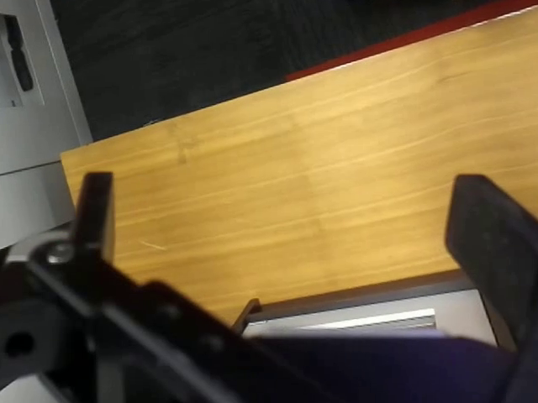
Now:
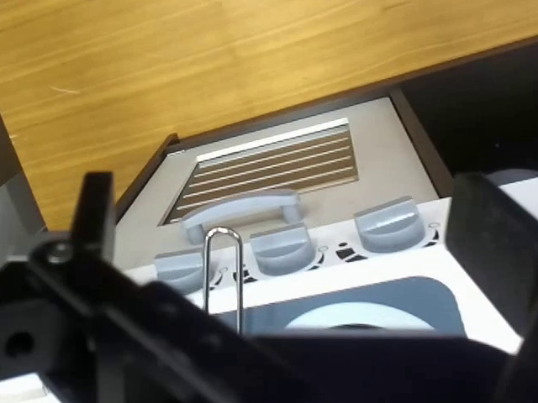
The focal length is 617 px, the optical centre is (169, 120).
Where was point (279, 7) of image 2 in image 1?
[365, 185]
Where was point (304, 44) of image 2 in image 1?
[390, 223]
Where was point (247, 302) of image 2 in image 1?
out of view
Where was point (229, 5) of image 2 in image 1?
[315, 179]
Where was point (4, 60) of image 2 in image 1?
hidden
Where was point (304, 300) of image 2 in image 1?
out of view
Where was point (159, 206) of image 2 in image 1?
hidden
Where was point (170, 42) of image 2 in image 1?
[256, 209]
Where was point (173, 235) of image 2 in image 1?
out of view
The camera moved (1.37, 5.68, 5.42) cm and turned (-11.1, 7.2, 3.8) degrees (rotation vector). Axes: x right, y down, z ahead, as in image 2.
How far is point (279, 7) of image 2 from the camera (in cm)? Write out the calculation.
Match in image 1: (365, 185)
Lens distortion: small
With the camera's turn undone = (365, 185) rotated by (11.1, -7.2, -3.8) degrees = (282, 55)
Parallax in y = 55 - 7 = 48 px
Pixels from centre = 55 - 120 = -65 px
Depth = (focal length * move down - pixels from centre * move ahead) / parallax = (617 * 5.68 - (-65) * 5.42) / 48 = (3504.56 - (-352.3)) / 48 = 3856.86 / 48 = 80.4 cm
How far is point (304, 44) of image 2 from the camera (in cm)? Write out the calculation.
Match in image 1: (390, 223)
Lens distortion: small
With the camera's turn undone = (390, 223) rotated by (11.1, -7.2, -3.8) degrees = (306, 89)
Parallax in y = 89 - 44 = 45 px
Pixels from centre = 89 - 120 = -31 px
Depth = (focal length * move down - pixels from centre * move ahead) / parallax = (617 * 5.68 - (-31) * 5.42) / 45 = (3504.56 - (-168.02)) / 45 = 3672.58 / 45 = 81.6 cm
